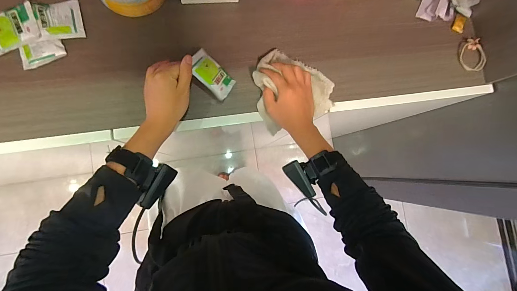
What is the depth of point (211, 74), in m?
0.419
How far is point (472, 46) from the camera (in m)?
0.542
